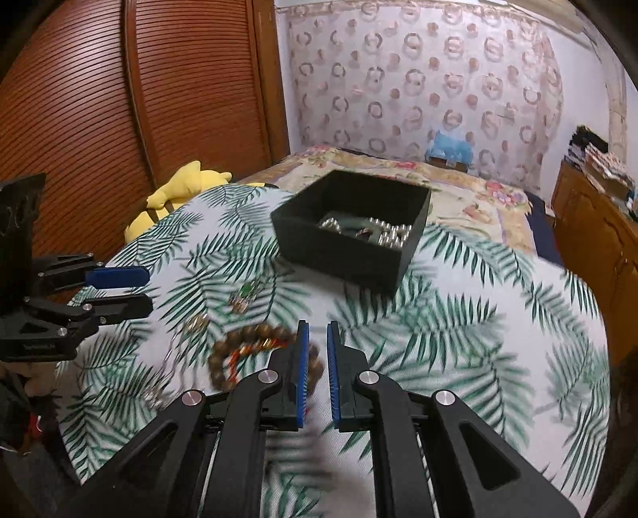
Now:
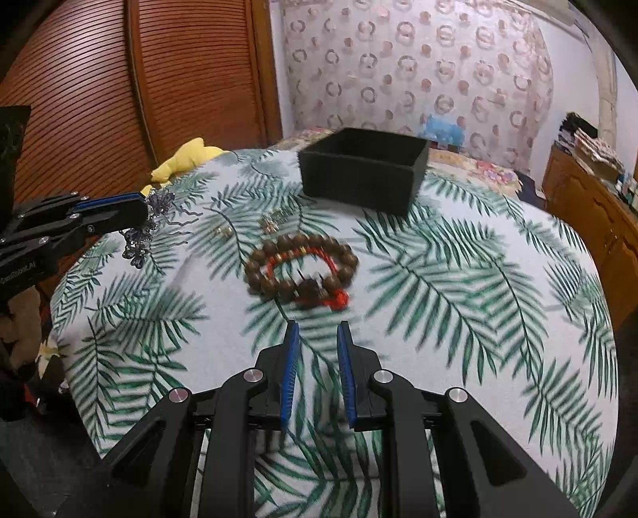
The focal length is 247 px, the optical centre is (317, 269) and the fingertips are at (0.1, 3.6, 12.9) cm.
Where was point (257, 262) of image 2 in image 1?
[220, 356]
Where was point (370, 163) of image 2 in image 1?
[352, 237]
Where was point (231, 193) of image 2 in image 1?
[210, 247]
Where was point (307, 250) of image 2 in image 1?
[273, 343]
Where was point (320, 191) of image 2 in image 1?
[299, 259]
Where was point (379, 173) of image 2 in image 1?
[362, 249]
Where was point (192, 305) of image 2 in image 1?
[161, 388]
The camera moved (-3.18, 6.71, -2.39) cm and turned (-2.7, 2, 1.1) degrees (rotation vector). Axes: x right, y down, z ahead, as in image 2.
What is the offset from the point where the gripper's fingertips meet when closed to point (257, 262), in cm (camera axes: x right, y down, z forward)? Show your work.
In image 1: (220, 356)
Lens distortion: too large to triangulate
Estimated depth ≈ 19.8 cm
Right of the camera = (x − centre x) × depth ÷ focal length = (257 − 317) × 19.8 ÷ 247 = -4.8 cm
Down from the camera = (y − centre y) × depth ÷ focal length = (262 − 269) × 19.8 ÷ 247 = -0.6 cm
Offset = (right, down, depth) − fingertips = (-4.8, -0.6, 19.8) − (0.1, 3.6, 12.9) = (-4.9, -4.2, 6.9) cm
Between the fingers? no
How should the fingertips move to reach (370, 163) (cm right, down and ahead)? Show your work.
In image 1: (352, 237)
Lens distortion: too large to triangulate
Estimated depth ≈ 21.6 cm
Right of the camera ≈ 5.0 cm
Down from the camera ≈ -10.1 cm
Offset = (right, down, depth) − fingertips = (5.0, -10.1, 21.6) − (0.1, 3.6, 12.9) = (4.9, -13.7, 8.7) cm
Between the fingers? no
